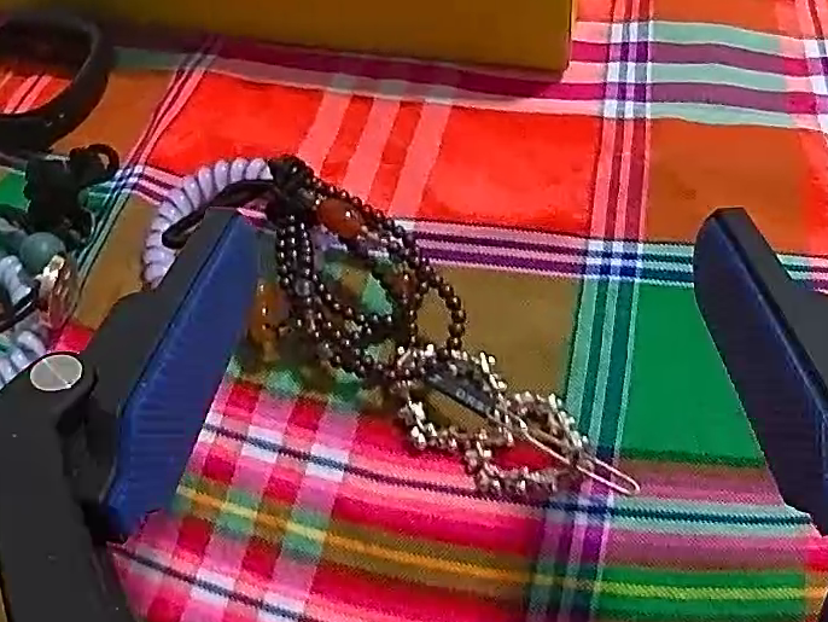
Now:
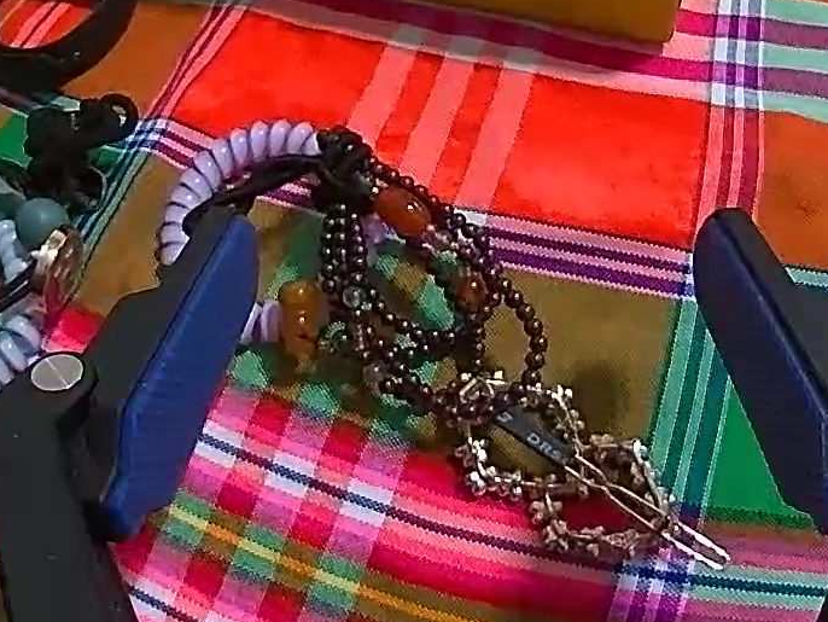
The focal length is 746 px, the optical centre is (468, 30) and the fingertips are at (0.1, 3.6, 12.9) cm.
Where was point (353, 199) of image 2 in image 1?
[300, 211]
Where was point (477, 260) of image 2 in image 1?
[407, 257]
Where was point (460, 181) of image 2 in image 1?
[391, 196]
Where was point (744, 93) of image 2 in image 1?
[633, 106]
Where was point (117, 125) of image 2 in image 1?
[101, 168]
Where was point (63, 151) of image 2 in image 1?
[58, 193]
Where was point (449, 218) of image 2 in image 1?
[381, 223]
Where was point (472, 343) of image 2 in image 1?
[407, 324]
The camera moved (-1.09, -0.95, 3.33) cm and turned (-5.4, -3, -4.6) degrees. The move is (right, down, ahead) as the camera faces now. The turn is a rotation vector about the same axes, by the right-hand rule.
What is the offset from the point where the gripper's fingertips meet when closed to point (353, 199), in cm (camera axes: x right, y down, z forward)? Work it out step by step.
Match in image 1: (300, 211)
Lens distortion: small
Without the rotation = (300, 211) rotated by (5.4, 3, 4.6) degrees = (332, 125)
Disparity in y = 125 - 199 = -74 px
Pixels from centre = 125 - 30 = 95 px
Depth = (focal length × move down - pixels from centre × move ahead) / disparity = (746 × (-0.95) - 95 × 3.33) / (-74) = (-708.7 - 316.35) / (-74) = -1025.05 / (-74) = 13.9 cm
Right of the camera = (x - centre x) × depth / focal length = (353 - 468) × 13.9 / 746 = -2.1 cm
Down from the camera = (y - centre y) × depth / focal length = (199 - 30) × 13.9 / 746 = 3.1 cm
From the fingertips = (right, down, depth) - fingertips = (-2.1, 3.1, 13.9) - (0.1, 3.6, 12.9) = (-2.2, -0.5, 1.0) cm
Between the fingers? maybe
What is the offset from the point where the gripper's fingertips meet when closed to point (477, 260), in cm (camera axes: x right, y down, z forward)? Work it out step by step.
Match in image 1: (407, 257)
Lens distortion: small
Without the rotation = (407, 257) rotated by (5.4, 3, 4.6) degrees = (432, 178)
Disparity in y = 178 - 260 = -82 px
Pixels from centre = 178 - 30 = 148 px
Depth = (focal length × move down - pixels from centre × move ahead) / disparity = (746 × (-0.95) - 148 × 3.33) / (-82) = (-708.7 - 492.84) / (-82) = -1201.54 / (-82) = 14.7 cm
Right of the camera = (x - centre x) × depth / focal length = (477 - 468) × 14.7 / 746 = 0.2 cm
Down from the camera = (y - centre y) × depth / focal length = (260 - 30) × 14.7 / 746 = 4.5 cm
From the fingertips = (right, down, depth) - fingertips = (0.2, 4.5, 14.7) - (0.1, 3.6, 12.9) = (0.1, 0.9, 1.8) cm
Between the fingers? maybe
